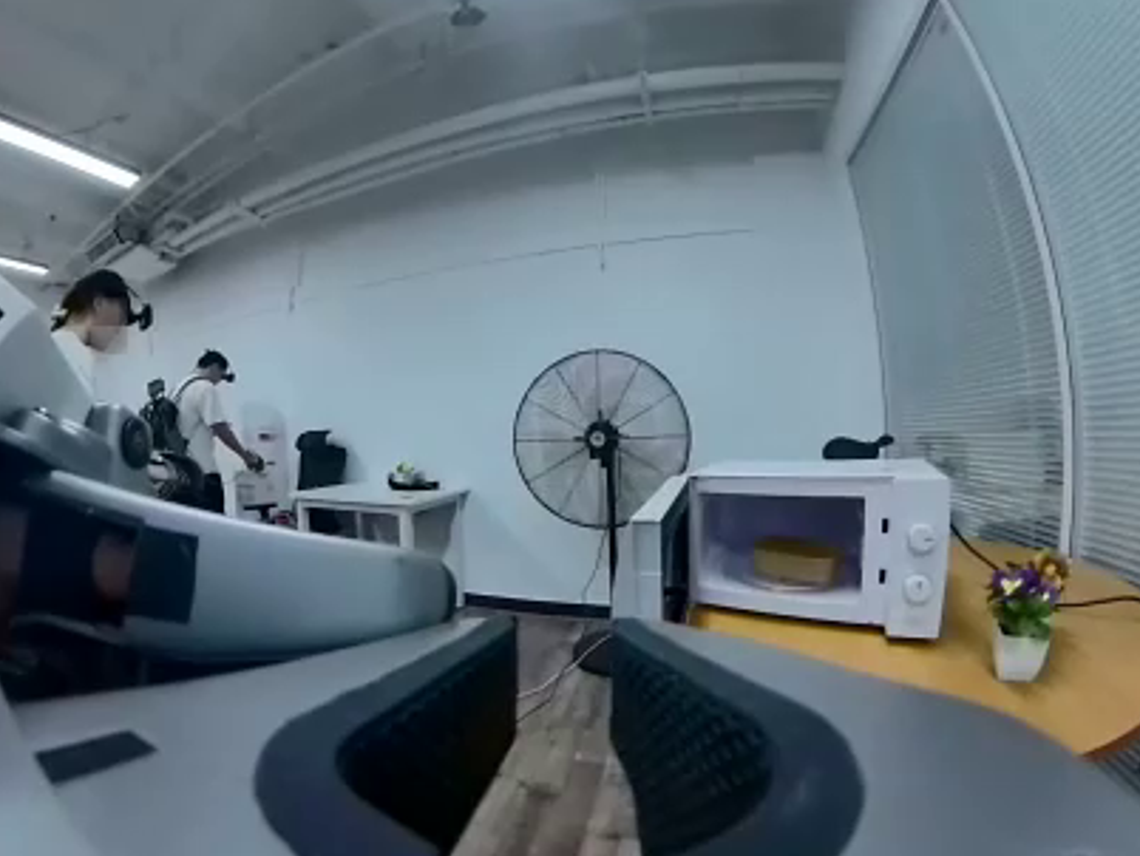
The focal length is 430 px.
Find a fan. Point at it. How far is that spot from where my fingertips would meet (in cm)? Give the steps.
Where the fingertips would meet: at (546, 600), depth ≈ 10.7 cm
Fan: at (602, 426), depth ≈ 182.9 cm
Forward = object depth − fingertip depth = 182.9 − 10.7 = 172.2 cm
Right of the fingertips ≈ 13.5 cm
Down from the fingertips ≈ 6.4 cm
Distance = √(forward² + right² + down²) = √(172.2² + 13.5² + 6.4²) = 172.8 cm
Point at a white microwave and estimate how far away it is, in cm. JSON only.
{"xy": [840, 542], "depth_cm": 70.5}
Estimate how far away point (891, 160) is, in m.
1.382
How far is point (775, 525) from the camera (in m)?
0.848
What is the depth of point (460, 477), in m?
2.450
